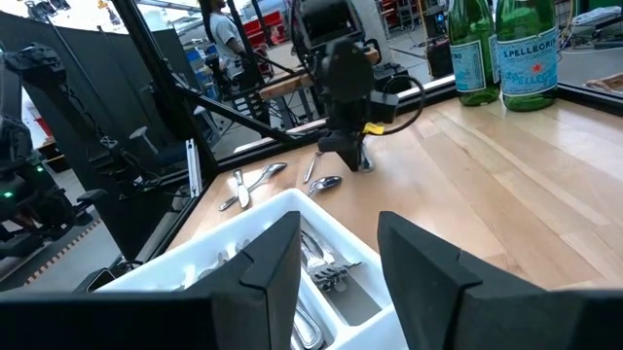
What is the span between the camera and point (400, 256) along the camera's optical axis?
0.281 feet

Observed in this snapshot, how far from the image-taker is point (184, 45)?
407.4cm

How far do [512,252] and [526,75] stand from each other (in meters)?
0.36

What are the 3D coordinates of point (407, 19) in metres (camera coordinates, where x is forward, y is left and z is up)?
(4.655, -1.412, 2.311)

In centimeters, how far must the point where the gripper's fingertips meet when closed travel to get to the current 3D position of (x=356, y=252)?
20.5

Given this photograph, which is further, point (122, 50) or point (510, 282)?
point (122, 50)

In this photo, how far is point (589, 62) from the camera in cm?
315.3

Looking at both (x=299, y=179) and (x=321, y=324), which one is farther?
(x=299, y=179)

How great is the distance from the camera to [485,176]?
1.361 feet

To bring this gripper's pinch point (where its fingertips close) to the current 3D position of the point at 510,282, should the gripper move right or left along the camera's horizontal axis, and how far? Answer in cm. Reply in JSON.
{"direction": "right", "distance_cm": 2.8}

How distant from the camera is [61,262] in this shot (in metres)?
2.98

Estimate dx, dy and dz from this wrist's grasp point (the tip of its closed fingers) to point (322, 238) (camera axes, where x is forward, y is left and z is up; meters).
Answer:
(0.275, -0.002, -0.059)

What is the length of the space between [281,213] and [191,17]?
435.9cm

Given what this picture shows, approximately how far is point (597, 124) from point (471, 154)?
0.16 meters

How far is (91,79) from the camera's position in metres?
2.48

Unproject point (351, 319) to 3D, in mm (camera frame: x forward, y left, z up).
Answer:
(286, -36, -131)

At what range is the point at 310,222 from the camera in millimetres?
415

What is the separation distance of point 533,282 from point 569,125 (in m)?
0.31

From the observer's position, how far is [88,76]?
97.17 inches

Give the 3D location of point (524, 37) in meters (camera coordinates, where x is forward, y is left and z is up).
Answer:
(0.489, -0.332, 0.217)

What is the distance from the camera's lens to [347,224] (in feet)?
1.41

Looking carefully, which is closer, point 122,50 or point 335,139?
point 335,139

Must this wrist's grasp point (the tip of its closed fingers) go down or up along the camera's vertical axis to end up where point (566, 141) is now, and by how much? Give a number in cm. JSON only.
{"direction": "up", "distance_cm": 6.4}

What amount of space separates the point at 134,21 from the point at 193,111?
21.6cm

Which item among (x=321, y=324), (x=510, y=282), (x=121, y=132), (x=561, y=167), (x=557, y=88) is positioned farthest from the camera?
(x=121, y=132)

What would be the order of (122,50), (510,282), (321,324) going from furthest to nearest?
(122,50)
(321,324)
(510,282)

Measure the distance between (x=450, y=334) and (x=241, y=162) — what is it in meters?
0.79
